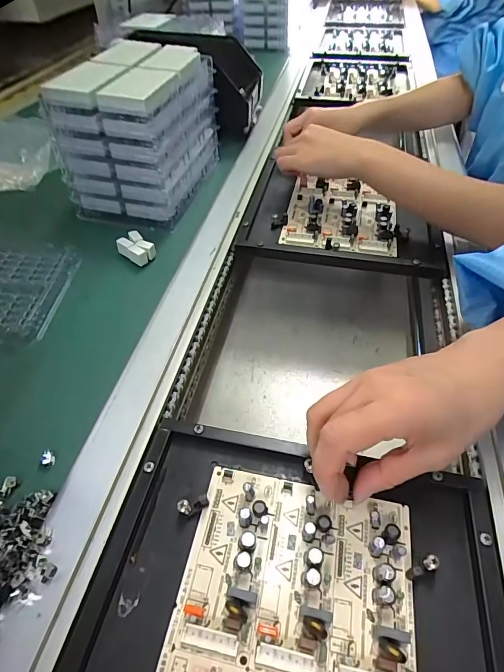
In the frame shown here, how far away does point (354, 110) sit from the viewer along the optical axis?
0.52 meters

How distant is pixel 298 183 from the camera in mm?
523

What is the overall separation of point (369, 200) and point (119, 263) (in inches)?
12.61

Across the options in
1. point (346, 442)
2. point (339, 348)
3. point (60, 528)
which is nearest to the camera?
point (346, 442)

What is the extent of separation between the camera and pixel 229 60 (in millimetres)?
611

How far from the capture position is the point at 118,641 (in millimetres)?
218

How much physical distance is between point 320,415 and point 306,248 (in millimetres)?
247

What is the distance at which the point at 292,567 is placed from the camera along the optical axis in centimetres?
24.2

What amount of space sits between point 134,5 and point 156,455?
1344 mm

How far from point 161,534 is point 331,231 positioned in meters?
0.36

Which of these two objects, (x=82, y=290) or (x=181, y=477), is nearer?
(x=181, y=477)

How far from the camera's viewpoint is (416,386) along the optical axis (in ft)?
0.72

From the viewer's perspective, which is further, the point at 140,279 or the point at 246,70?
the point at 246,70

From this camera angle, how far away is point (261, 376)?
1.522ft

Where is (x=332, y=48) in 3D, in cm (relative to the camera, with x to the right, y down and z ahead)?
(19.0, -67.2, 91.2)

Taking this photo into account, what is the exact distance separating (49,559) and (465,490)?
270 millimetres

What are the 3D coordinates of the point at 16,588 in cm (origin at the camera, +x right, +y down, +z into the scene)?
(-13.5, 14.5, 22.4)

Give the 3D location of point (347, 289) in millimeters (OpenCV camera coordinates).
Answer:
(136, -66, 556)

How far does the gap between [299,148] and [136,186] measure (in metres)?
0.19

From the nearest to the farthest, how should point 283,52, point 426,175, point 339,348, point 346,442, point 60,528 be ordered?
point 346,442 < point 60,528 < point 426,175 < point 339,348 < point 283,52

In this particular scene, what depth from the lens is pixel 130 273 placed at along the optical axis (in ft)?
1.39

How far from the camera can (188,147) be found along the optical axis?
0.47m

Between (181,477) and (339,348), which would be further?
(339,348)
